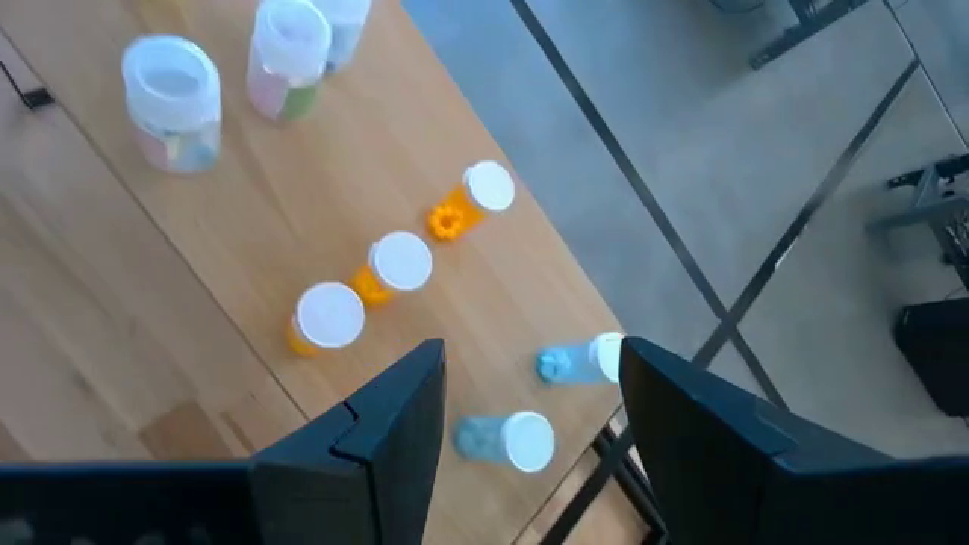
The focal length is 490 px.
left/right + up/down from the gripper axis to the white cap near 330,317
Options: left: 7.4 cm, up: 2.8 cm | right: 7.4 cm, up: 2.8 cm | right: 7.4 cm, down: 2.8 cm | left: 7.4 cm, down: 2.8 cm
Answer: left: 7.4 cm, down: 2.8 cm
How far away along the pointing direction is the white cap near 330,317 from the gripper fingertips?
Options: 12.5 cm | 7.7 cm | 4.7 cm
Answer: 7.7 cm
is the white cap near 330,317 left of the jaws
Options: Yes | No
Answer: Yes
